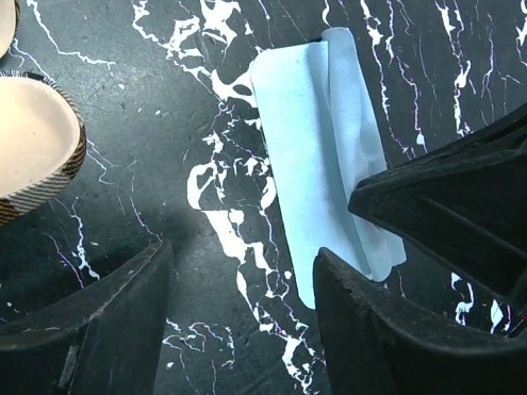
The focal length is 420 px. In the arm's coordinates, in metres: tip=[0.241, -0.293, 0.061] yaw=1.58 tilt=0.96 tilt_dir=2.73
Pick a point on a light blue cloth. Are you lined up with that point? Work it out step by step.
Light blue cloth: pixel (323, 142)
Where the gripper would land if lowered vertically: (191, 241)
Gap right in the picture ≈ 0.072 m
Gap up in the picture ≈ 0.049 m
Picture right, in the arm's axes = (cos(yaw), sin(yaw)) = (cos(1.58), sin(1.58)) = (-0.009, 1.000)
Picture up, in the arm's axes = (-sin(yaw), cos(yaw)) = (-1.000, -0.009)
Move = gap right × picture right + gap up × picture up = 0.072 × (-0.009, 1.000) + 0.049 × (-1.000, -0.009) = (-0.050, 0.072) m
Target = tip + move = (0.241, -0.293) + (-0.050, 0.072) = (0.191, -0.221) m
Distance to move = √((-0.050)² + 0.072²) = 0.088 m
Lined up (within 0.02 m)? 0.088 ≥ 0.02, so no
